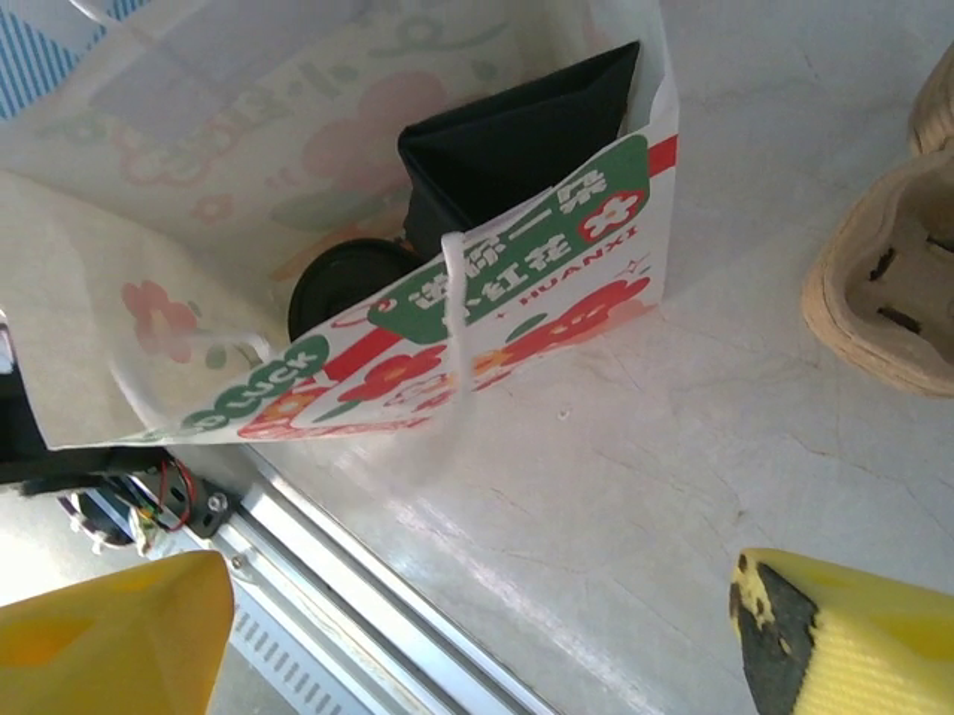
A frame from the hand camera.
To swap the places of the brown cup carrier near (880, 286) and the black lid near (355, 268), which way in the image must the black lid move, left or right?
Right

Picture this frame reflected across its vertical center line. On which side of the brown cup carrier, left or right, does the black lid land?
Right

